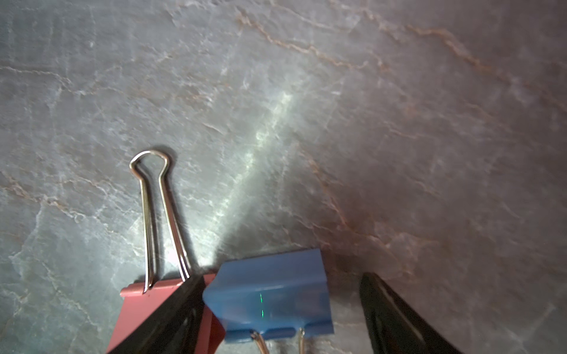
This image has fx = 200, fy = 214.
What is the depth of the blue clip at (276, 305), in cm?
8.5
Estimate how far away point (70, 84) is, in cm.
10.8
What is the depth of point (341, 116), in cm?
9.6
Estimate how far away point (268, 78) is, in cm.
9.8
